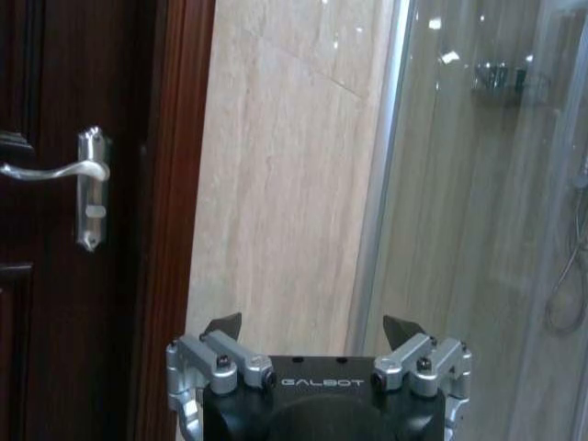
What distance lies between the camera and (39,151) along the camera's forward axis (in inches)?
16.47

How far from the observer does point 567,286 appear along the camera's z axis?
532 mm

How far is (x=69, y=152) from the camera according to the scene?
0.440 metres

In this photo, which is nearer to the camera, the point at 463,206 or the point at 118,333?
the point at 118,333

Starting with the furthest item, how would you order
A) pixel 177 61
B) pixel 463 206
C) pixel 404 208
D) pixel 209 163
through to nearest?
pixel 404 208 → pixel 463 206 → pixel 209 163 → pixel 177 61

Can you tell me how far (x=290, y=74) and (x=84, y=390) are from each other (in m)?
0.550

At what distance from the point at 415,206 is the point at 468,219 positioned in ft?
0.382

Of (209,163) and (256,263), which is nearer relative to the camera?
(209,163)

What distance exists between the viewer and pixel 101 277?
1.602 ft

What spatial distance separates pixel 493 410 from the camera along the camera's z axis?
0.589 m

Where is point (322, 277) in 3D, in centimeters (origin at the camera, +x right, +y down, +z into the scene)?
(5.5, 9.3, 70.5)

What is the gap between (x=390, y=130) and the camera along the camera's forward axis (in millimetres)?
759

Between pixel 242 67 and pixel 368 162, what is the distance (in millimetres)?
392

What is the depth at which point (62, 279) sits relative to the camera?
0.456 metres

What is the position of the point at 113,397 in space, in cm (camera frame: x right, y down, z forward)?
(-31.2, 21.7, 49.4)

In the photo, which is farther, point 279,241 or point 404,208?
point 404,208

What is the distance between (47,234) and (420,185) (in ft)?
2.370

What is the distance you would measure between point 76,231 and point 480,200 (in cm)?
74.7

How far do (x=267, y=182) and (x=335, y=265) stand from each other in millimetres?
262

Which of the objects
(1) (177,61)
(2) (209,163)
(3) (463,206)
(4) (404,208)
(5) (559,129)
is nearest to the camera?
(1) (177,61)

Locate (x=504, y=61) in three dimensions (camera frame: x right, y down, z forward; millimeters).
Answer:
(424, -254, 614)

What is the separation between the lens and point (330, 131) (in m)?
0.655

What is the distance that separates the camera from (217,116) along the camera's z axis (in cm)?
48.1
